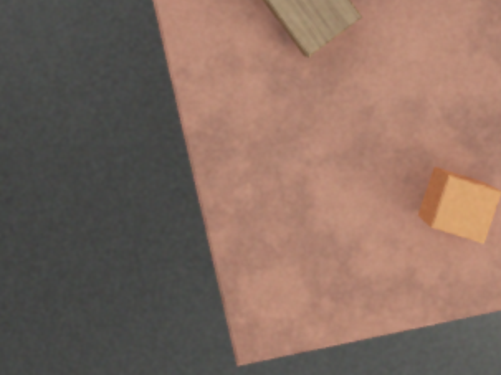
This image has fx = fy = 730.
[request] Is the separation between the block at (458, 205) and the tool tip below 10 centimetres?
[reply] No.
